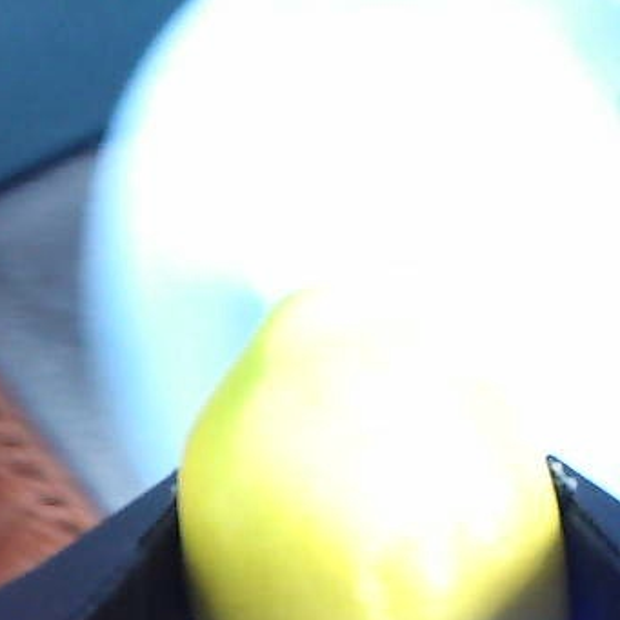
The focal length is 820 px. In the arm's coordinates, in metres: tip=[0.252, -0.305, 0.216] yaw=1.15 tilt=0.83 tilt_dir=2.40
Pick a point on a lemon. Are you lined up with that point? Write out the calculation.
Lemon: pixel (370, 535)
Going straight down, the gripper lands at: (373, 486)
Gap right in the image: about -0.013 m
Gap up in the image: about -0.015 m
Image right, in the arm's axes = (cos(yaw), sin(yaw)) = (cos(1.15), sin(1.15)) = (0.408, 0.913)
Image up, in the arm's axes = (-sin(yaw), cos(yaw)) = (-0.913, 0.408)
Move = gap right * image right + gap up * image up = -0.013 * (0.408, 0.913) + (-0.015) * (-0.913, 0.408) = (0.008, -0.018) m
Target = tip + move = (0.252, -0.305) + (0.008, -0.018) = (0.260, -0.323) m
Length of the move = sqrt(0.008^2 + (-0.018)^2) = 0.01970 m
Lined up (within 0.02 m)? 0.01970 < 0.02, so yes
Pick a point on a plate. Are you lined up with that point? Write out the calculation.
Plate: pixel (417, 175)
Going straight down, the gripper lands at: (373, 486)
Gap right in the image: about 0.032 m
Gap up in the image: about 0.101 m
Image right, in the arm's axes = (cos(yaw), sin(yaw)) = (cos(1.15), sin(1.15)) = (0.408, 0.913)
Image up, in the arm's axes = (-sin(yaw), cos(yaw)) = (-0.913, 0.408)
Move = gap right * image right + gap up * image up = 0.032 * (0.408, 0.913) + 0.101 * (-0.913, 0.408) = (-0.079, 0.070) m
Target = tip + move = (0.252, -0.305) + (-0.079, 0.070) = (0.173, -0.235) m
Length of the move = sqrt((-0.079)^2 + 0.070^2) = 0.106 m
Lined up (within 0.02 m)? 0.106 >= 0.02, so no
